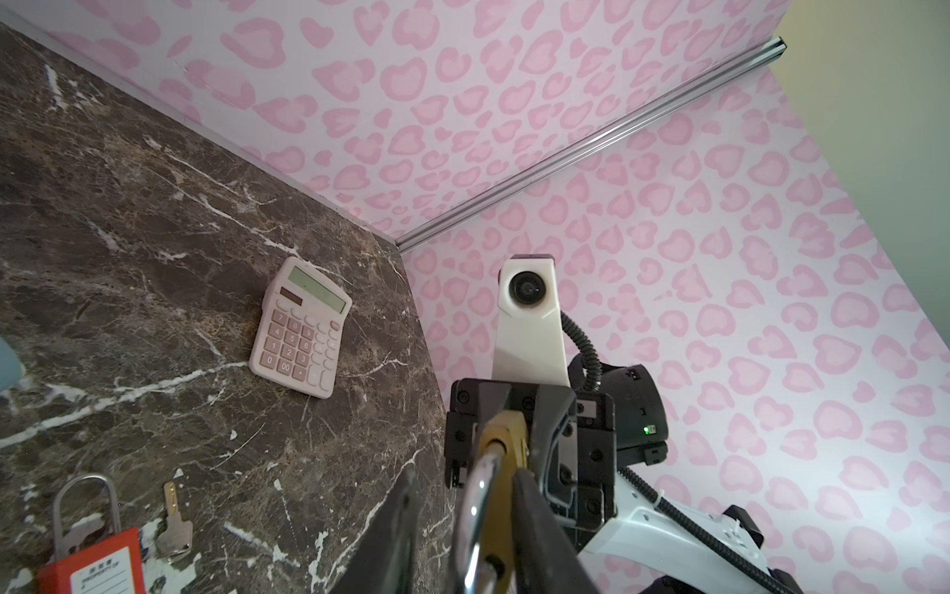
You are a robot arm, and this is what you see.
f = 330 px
how far is the hand from the pink calculator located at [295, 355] at the finger tips
a) 154.9 cm
b) 75.8 cm
c) 37.1 cm

c) 37.1 cm

How close are the fingertips to the small key, distance-wise?
a) 29.6 cm
b) 3.1 cm
c) 13.9 cm
d) 6.5 cm

a) 29.6 cm

From the fingertips, how far forward (along the gripper axis) is the red padlock?
a) 19.4 cm
b) 5.4 cm
c) 12.7 cm
d) 8.3 cm

b) 5.4 cm

wrist camera vertical offset from the gripper's centerline to the red padlock
a) 14.5 cm down
b) 14.5 cm up

a) 14.5 cm down

Please say if the red padlock is on the left or right of the tool.
a) right
b) left

b) left

